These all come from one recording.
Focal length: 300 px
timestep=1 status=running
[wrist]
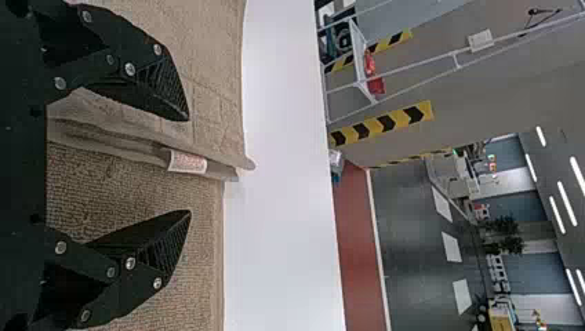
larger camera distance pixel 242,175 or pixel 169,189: pixel 242,175
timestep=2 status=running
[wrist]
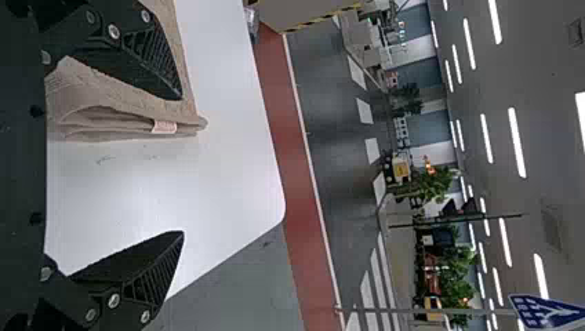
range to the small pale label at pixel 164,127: 28 centimetres
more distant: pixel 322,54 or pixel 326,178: pixel 322,54
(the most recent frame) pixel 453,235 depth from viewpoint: 1170 centimetres
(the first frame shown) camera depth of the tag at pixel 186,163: 22 centimetres
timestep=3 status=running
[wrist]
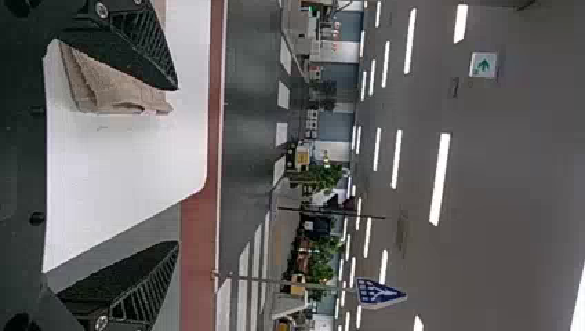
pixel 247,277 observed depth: 309 centimetres
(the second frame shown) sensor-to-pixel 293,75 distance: 322 centimetres
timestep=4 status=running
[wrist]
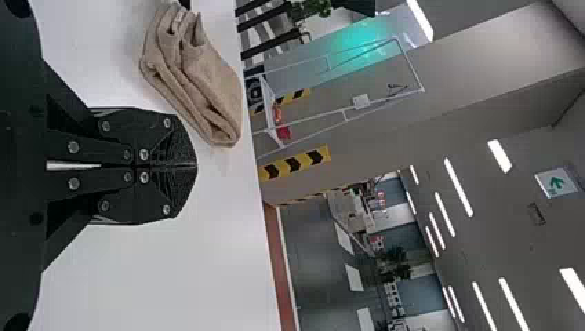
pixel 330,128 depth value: 232 centimetres
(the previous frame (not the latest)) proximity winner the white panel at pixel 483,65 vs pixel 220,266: the white panel at pixel 483,65
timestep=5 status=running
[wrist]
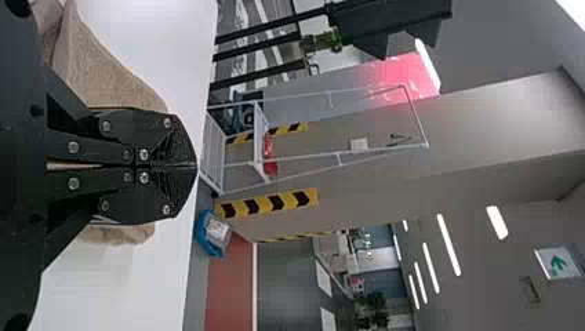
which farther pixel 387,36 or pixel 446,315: pixel 446,315
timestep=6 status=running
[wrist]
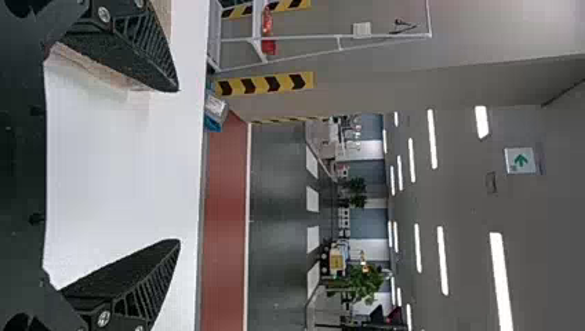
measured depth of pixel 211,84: 231 centimetres
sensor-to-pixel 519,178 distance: 301 centimetres
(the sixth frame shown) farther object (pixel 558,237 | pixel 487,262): pixel 487,262
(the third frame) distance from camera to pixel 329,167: 958 centimetres
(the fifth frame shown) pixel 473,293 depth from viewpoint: 501 centimetres
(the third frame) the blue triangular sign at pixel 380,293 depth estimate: 297 centimetres
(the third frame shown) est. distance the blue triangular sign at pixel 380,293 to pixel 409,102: 417 centimetres
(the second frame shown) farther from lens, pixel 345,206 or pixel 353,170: pixel 353,170
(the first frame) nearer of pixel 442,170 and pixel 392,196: pixel 392,196
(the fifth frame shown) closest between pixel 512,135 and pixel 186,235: pixel 186,235
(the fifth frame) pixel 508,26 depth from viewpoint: 274 centimetres
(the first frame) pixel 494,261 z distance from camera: 1213 centimetres
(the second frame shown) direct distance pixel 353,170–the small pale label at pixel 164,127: 489 centimetres
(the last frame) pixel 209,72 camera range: 230 centimetres
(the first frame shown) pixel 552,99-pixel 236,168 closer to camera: pixel 236,168
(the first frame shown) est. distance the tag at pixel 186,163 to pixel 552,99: 241 centimetres
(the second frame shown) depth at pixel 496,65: 581 centimetres
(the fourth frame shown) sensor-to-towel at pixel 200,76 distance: 44 centimetres
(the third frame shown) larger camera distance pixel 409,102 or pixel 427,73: pixel 409,102
